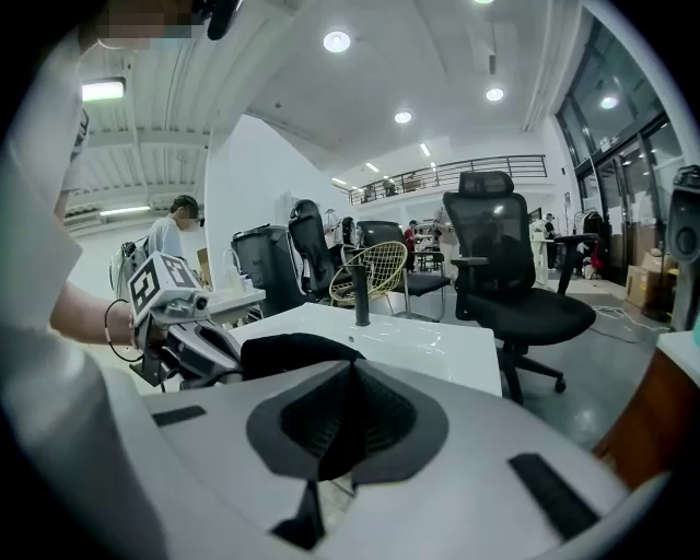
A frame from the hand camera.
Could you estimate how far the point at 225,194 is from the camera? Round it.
1.6 meters.
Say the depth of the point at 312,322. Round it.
0.6 meters.
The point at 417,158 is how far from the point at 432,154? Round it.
0.5 meters.
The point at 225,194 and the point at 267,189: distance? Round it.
1.1 meters.
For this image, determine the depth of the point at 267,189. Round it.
2.5 meters.
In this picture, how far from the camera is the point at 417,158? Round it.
4.8 meters.
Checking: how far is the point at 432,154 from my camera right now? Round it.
4.5 meters.
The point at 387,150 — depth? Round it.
4.9 meters.
